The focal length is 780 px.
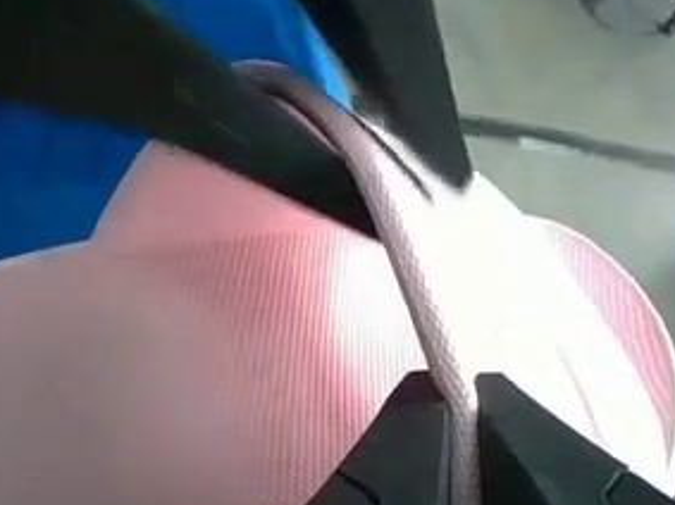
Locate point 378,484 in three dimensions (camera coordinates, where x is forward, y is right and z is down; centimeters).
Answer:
(7.1, 0.4, 2.1)

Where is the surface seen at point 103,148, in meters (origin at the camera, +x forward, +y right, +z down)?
(0.463, -0.134, -0.060)

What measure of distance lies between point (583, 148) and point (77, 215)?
2.348 metres

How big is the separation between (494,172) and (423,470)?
2.232 metres

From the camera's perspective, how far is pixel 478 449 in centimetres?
9.1

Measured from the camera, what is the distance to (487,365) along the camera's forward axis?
10.3 centimetres

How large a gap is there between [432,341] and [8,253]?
1.363ft

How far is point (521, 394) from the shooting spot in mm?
95

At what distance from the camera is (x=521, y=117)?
8.115ft

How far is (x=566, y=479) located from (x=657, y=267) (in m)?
2.612

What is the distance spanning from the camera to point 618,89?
9.663 feet

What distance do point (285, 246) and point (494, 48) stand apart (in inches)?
102.00

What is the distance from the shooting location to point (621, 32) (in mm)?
3221

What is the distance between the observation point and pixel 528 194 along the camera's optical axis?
2281 mm

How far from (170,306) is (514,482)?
96mm

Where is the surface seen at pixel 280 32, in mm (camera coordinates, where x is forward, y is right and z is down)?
(385, -27, -107)

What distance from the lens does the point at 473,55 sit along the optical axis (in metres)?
2.490

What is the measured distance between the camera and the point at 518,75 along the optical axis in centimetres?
259.4
